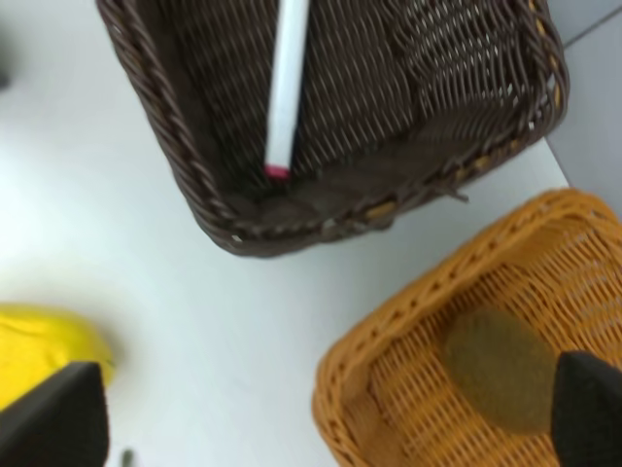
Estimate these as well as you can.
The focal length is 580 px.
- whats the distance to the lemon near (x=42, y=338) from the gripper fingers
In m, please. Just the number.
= 0.200
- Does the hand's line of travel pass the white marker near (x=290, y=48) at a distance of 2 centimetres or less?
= No.
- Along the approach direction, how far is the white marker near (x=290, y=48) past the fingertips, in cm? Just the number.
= 25.1
